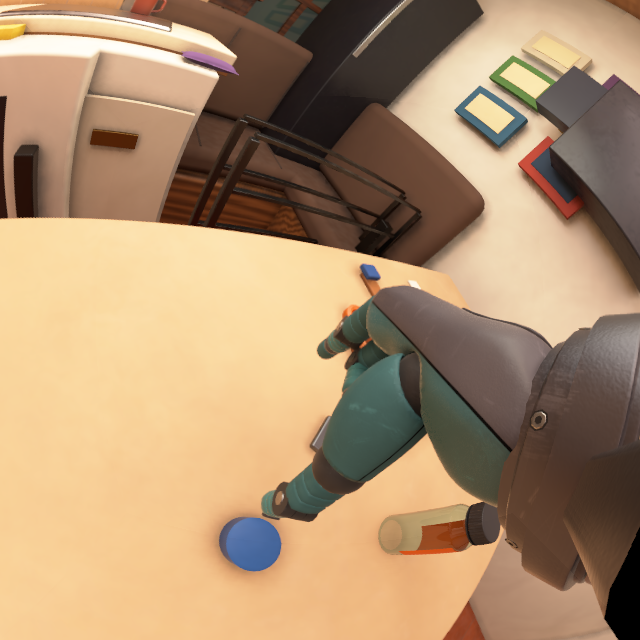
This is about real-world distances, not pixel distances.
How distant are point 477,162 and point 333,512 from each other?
1.365m

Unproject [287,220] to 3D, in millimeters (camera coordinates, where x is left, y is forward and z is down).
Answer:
(165, 1383, -505)

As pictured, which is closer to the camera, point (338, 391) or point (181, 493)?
point (181, 493)

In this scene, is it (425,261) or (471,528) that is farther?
(425,261)

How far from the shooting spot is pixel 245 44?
2.925ft

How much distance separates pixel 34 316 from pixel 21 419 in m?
0.096

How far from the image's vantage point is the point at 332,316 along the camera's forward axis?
1.394ft

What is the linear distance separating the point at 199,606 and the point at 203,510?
8.9cm

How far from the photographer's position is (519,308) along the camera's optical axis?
94.9cm

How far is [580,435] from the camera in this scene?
28 mm

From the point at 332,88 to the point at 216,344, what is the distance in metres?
1.404

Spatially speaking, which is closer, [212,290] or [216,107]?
[212,290]

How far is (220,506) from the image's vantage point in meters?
0.194

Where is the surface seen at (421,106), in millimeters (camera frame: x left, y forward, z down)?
(-538, 1150, -1131)

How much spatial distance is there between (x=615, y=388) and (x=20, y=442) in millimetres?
300

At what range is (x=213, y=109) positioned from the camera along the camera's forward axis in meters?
1.167

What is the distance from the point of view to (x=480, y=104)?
2.881 feet

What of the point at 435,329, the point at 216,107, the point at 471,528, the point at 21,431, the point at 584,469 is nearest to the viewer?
the point at 584,469

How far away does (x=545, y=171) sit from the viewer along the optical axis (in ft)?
2.460

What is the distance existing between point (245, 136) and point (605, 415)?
1.650 metres

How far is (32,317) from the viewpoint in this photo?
0.544 ft

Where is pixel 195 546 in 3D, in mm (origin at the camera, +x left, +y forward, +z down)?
(99, 161, 180)

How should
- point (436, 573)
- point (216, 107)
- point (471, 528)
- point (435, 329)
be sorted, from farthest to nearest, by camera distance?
1. point (216, 107)
2. point (436, 573)
3. point (471, 528)
4. point (435, 329)
